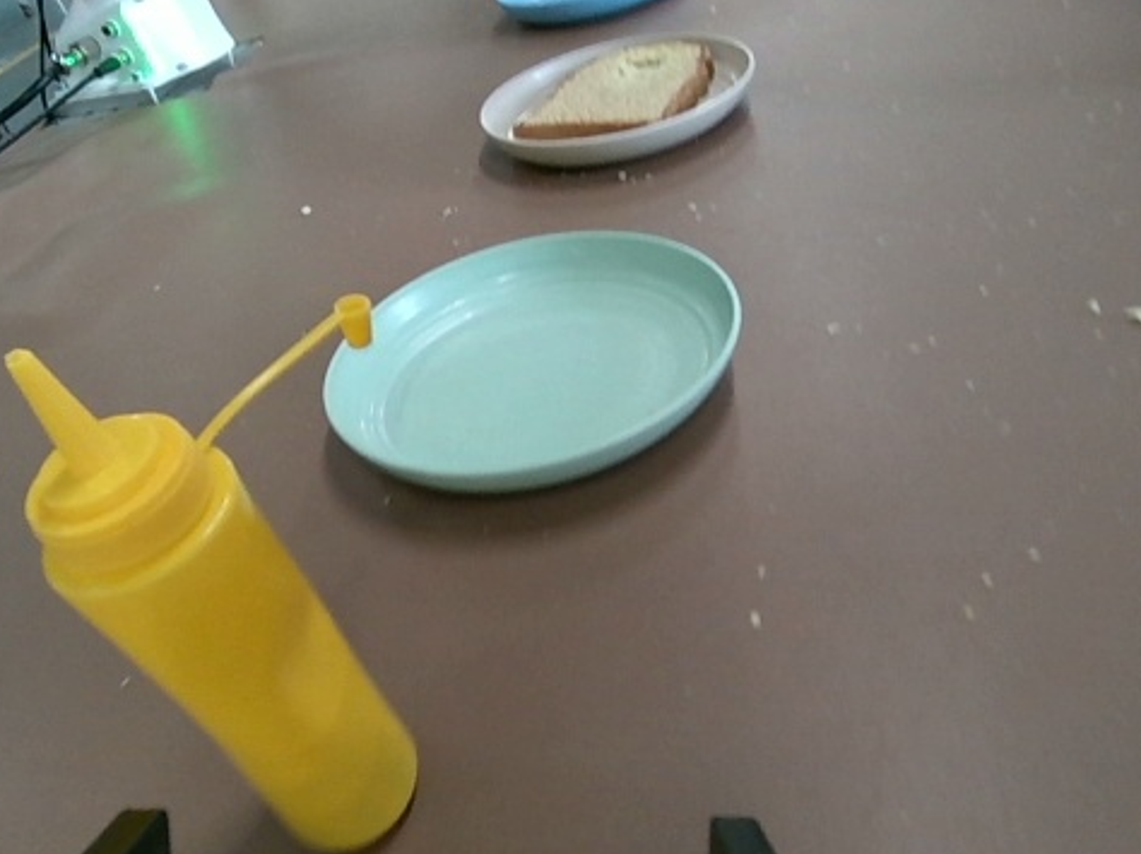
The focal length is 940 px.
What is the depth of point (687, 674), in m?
0.309
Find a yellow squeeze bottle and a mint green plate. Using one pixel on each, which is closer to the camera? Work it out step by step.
Yellow squeeze bottle: at (162, 552), depth ≈ 19.9 cm
Mint green plate: at (533, 362), depth ≈ 46.3 cm
Depths: 19.9 < 46.3
Closer to the camera: yellow squeeze bottle
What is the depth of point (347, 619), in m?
0.365
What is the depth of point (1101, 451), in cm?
34.0
